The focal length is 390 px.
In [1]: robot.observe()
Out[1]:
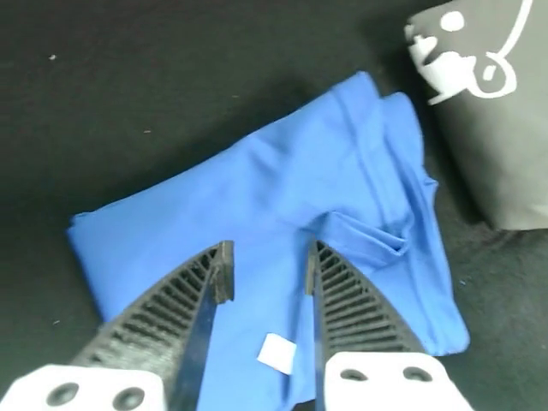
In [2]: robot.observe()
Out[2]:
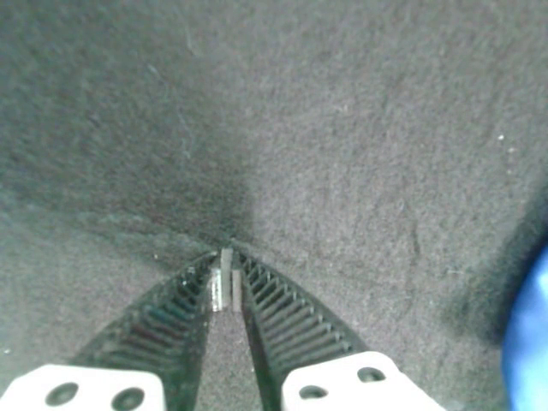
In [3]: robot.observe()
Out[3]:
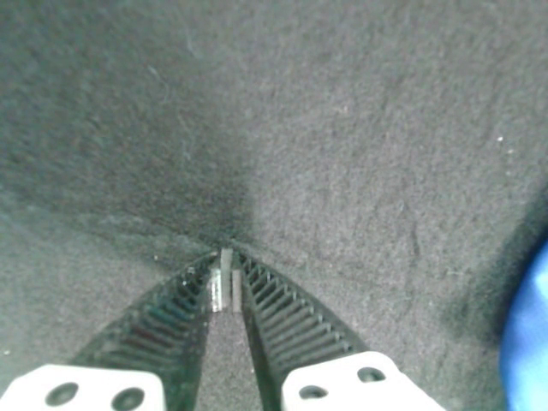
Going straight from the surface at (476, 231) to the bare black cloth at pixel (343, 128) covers 2.8in.
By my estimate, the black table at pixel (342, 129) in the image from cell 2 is 6.2in from the camera.
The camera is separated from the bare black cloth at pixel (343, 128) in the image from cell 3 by 6.2in.
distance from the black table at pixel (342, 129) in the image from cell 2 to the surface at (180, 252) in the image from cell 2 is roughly 3.3in
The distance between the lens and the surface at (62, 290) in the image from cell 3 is 6.2in.
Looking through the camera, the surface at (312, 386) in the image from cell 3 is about 3.1in away.
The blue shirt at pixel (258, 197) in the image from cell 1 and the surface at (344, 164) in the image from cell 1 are 2.3in apart.
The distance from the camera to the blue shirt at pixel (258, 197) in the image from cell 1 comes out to 9.5in.
